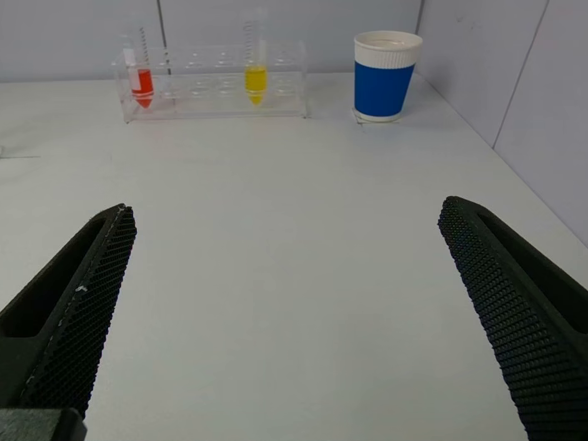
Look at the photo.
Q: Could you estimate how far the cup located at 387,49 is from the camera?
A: 439 mm
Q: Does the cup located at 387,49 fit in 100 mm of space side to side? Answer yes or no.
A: Yes
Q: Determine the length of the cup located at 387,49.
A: 109 mm
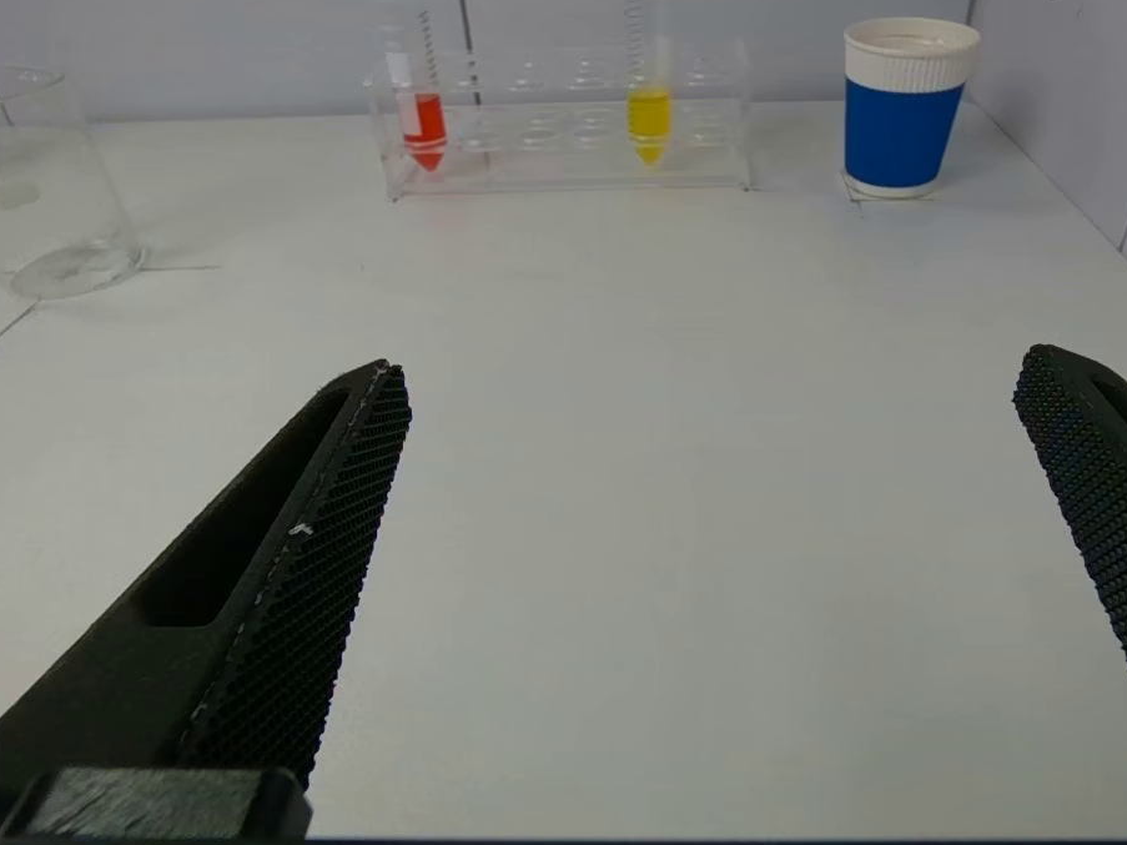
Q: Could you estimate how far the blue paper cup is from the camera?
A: 443 mm
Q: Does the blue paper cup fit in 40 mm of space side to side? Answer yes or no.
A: No
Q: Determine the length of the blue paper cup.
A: 108 mm
